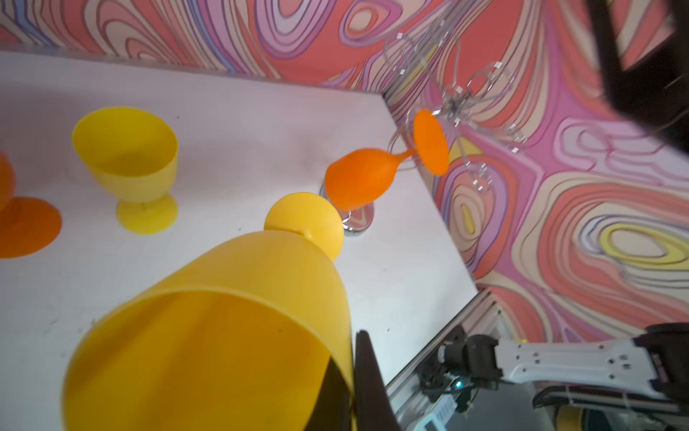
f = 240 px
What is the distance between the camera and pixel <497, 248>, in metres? 0.732
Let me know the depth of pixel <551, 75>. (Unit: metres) 0.570
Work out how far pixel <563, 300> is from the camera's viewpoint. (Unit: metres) 0.632
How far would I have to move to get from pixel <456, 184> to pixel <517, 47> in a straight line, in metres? 0.365
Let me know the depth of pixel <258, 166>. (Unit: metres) 0.513
